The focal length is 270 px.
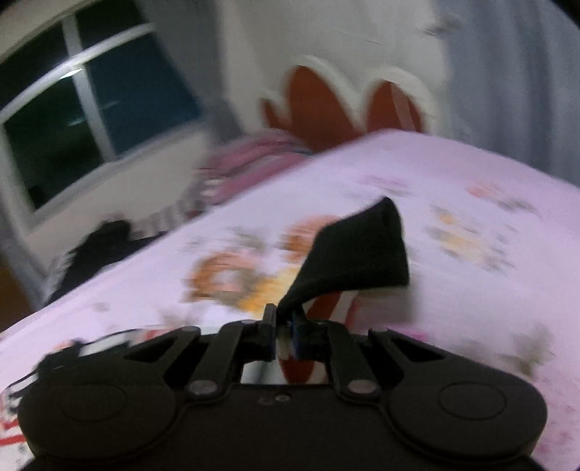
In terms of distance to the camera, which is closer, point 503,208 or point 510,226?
point 510,226

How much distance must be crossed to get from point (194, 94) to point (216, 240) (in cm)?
155.6

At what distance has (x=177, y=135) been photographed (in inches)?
67.23

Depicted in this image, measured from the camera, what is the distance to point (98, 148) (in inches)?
59.36

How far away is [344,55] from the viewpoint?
2.935 feet

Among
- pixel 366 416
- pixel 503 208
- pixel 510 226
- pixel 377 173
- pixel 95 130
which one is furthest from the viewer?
pixel 95 130

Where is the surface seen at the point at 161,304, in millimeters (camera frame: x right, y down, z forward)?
(-193, 92, 390)

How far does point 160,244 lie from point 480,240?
1.949 ft

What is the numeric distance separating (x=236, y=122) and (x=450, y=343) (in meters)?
1.92

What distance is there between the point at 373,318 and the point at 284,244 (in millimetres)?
196

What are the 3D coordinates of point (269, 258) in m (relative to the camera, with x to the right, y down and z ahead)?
(-0.022, 0.018, 0.400)

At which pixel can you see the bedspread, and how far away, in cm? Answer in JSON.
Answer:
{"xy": [471, 188], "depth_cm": 36.6}

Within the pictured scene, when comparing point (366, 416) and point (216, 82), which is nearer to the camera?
point (366, 416)

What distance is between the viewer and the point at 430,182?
1.377 feet

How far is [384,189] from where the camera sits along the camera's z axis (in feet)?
1.46

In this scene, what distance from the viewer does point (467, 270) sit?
0.26m

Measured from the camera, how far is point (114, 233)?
124.6 centimetres

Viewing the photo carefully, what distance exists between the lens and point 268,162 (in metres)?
1.03
